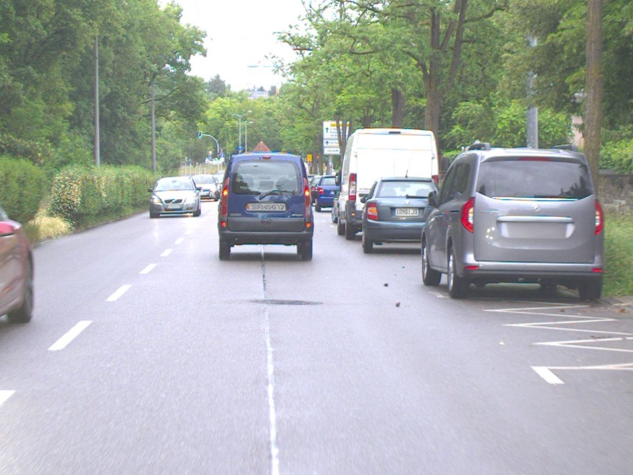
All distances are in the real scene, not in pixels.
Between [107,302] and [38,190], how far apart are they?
18.1 m

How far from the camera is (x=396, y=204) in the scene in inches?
1382

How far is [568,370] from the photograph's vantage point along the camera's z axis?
1462cm

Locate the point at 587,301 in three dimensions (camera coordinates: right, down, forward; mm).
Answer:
(3208, 755, 22382)

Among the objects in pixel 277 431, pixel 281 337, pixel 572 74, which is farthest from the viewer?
pixel 572 74

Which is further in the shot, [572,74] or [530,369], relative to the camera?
[572,74]

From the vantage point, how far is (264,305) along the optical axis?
68.2ft

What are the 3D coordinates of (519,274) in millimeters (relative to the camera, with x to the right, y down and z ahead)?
(2353, 432, 21915)

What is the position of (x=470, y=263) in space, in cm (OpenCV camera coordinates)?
(185, 31, 2257)

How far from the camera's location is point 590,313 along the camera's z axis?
20449 millimetres

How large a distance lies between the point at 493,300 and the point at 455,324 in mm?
3745

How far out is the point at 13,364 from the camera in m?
14.5

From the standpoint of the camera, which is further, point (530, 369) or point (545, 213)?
point (545, 213)

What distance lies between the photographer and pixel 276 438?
35.2 ft

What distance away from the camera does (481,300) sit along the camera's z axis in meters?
22.3

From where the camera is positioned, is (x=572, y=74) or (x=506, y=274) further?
(x=572, y=74)

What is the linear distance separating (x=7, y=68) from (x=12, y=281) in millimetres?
63473

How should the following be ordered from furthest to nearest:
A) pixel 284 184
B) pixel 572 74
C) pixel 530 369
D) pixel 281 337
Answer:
pixel 572 74 > pixel 284 184 > pixel 281 337 > pixel 530 369

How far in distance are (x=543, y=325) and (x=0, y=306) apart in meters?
5.59

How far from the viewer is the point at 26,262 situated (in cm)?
1742

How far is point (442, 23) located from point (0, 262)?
39705 millimetres

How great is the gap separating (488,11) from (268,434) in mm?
47170

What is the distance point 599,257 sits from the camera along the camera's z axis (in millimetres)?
22022
